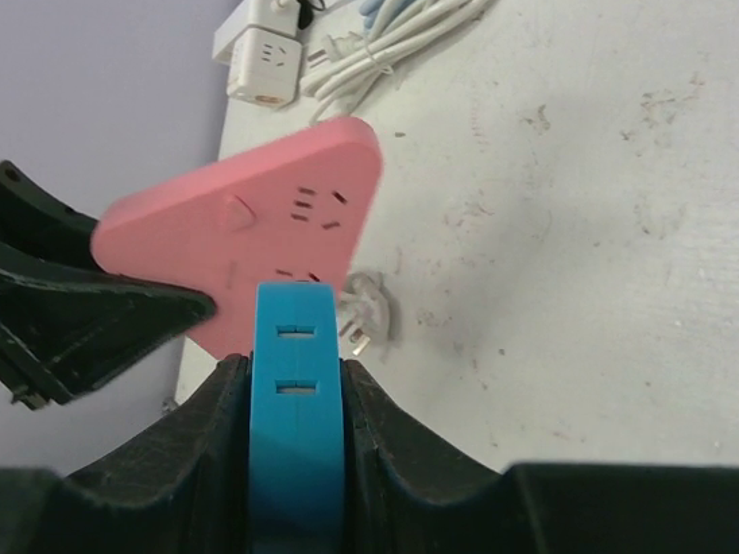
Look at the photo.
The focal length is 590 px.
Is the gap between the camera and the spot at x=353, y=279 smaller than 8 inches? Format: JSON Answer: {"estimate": false}
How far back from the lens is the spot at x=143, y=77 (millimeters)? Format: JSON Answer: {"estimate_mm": 708}
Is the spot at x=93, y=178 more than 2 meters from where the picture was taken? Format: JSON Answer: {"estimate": false}
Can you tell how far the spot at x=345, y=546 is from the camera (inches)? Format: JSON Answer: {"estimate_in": 4.1}
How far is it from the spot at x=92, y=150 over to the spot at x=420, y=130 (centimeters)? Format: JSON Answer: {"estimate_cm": 46.6}
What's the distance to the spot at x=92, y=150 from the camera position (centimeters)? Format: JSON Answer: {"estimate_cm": 68.8}
